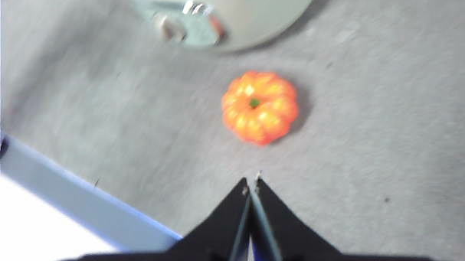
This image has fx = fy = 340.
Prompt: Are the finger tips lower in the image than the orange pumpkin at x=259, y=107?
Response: yes

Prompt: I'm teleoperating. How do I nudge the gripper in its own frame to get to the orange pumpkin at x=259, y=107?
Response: 0.9 centimetres to the right, 4.7 centimetres down, 22.7 centimetres forward

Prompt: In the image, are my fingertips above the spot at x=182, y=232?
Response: yes

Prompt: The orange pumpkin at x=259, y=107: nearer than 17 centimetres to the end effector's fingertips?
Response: no

